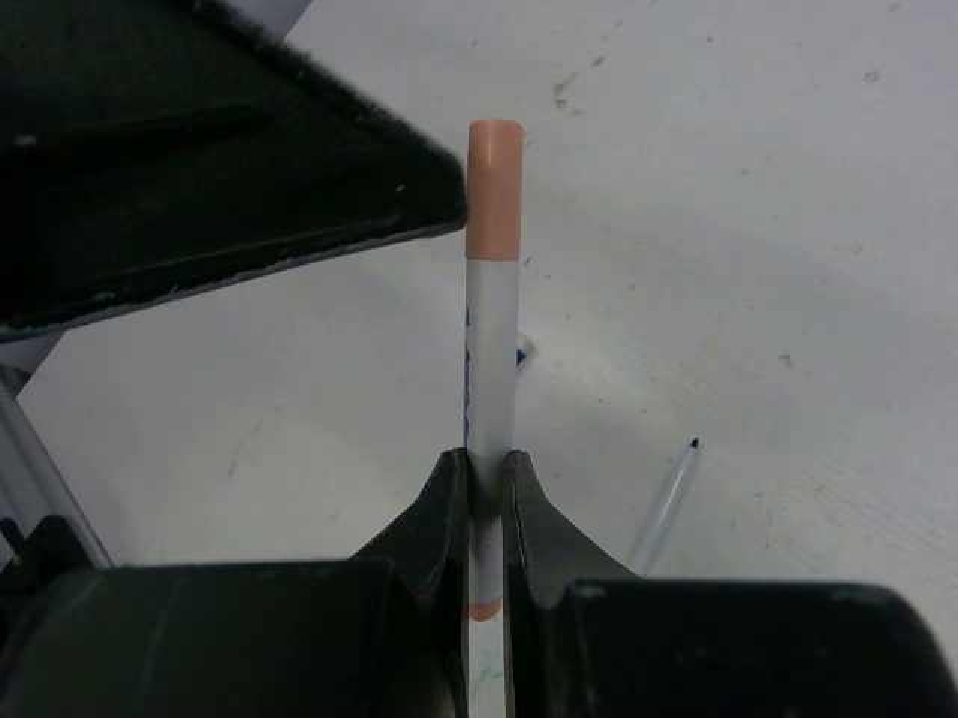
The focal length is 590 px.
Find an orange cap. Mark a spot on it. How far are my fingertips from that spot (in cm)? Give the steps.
Where the fingertips would meet: pixel (485, 439), depth: about 14.9 cm
Orange cap: pixel (494, 168), depth: about 12.3 cm
Ahead = object depth - fingertip depth = 12.3 - 14.9 = -2.6 cm
Right of the fingertips: about 0.2 cm
Down from the fingertips: about -6.0 cm
Straight-line distance = sqrt(ahead^2 + right^2 + down^2) = sqrt((-2.6)^2 + 0.2^2 + (-6.0)^2) = 6.5 cm
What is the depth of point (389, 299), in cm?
40.0
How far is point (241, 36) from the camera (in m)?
0.084
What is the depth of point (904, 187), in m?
0.297
